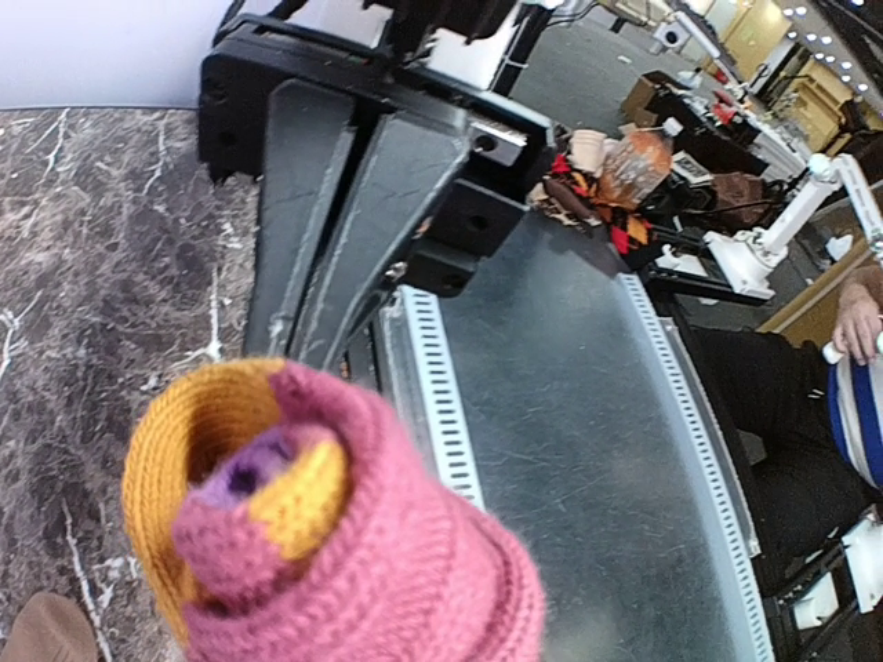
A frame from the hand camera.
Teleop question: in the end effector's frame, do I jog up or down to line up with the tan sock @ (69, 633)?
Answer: down
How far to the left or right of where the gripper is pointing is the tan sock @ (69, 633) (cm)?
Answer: 27.0 cm left
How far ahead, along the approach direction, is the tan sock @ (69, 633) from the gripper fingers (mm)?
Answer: 55 mm
